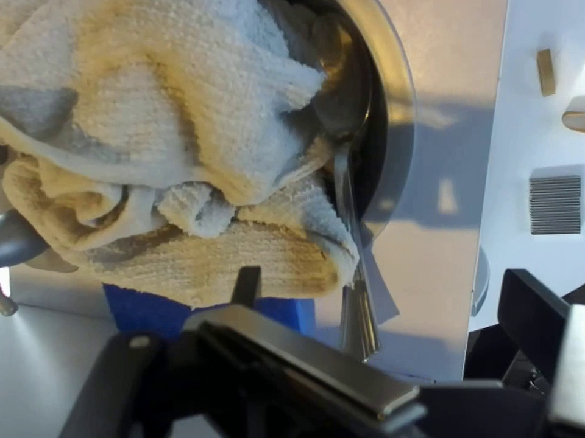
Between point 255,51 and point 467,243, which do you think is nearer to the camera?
point 255,51

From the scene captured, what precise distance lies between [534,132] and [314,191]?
48.4 cm

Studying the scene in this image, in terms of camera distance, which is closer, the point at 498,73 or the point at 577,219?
the point at 498,73

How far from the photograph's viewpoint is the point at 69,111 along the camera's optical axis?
0.173m

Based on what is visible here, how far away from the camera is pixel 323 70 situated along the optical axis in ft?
0.607

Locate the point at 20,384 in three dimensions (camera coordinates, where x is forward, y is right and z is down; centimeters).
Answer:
(24.4, -14.7, 9.0)

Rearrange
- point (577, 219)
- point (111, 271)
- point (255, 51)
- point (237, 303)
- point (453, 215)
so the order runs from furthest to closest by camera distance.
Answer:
point (577, 219) > point (111, 271) > point (453, 215) > point (255, 51) > point (237, 303)

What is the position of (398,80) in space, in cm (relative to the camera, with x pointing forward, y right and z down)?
(17.3, 4.1, -5.4)

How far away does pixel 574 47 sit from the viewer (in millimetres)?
517

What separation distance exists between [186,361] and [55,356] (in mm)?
201

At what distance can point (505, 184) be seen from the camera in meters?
0.604

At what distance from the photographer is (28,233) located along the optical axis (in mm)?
228

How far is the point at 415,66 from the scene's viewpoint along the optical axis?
0.558 ft

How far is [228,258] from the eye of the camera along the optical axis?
0.203m

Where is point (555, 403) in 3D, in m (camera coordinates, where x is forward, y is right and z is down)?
(0.079, 0.047, 0.033)

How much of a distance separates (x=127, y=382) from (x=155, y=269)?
13.1 cm

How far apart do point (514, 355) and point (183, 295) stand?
63.02 inches

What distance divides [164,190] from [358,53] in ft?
0.323

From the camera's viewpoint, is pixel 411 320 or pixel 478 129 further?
pixel 411 320

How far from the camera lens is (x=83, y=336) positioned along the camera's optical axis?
27.8cm

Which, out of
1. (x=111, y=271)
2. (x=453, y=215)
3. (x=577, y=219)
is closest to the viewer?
(x=453, y=215)

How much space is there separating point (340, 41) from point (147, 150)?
8.7 cm

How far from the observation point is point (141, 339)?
99 millimetres
